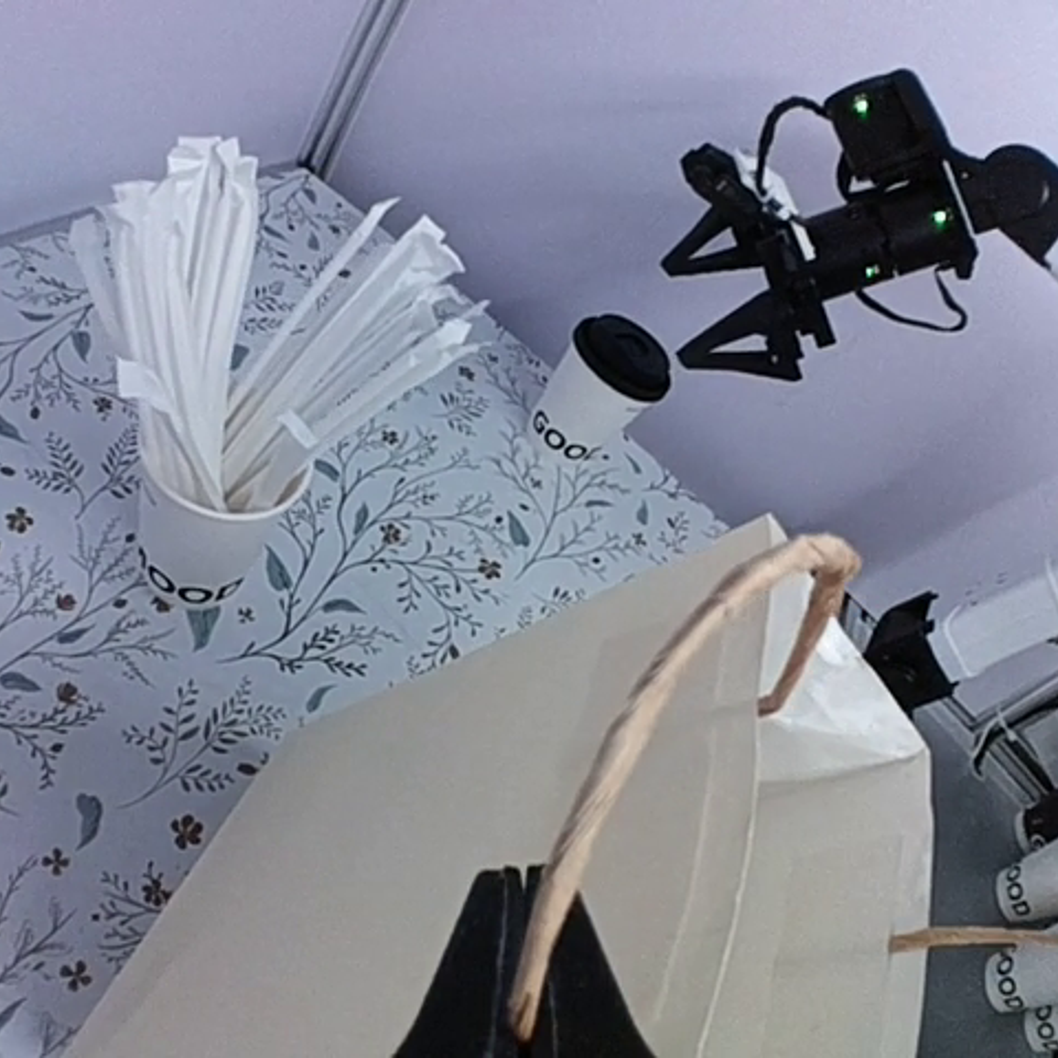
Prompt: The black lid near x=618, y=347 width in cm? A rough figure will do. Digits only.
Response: 9

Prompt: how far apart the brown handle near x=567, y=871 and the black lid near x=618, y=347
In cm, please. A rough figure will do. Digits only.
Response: 52

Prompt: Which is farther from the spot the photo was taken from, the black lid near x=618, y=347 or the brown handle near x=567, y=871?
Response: black lid

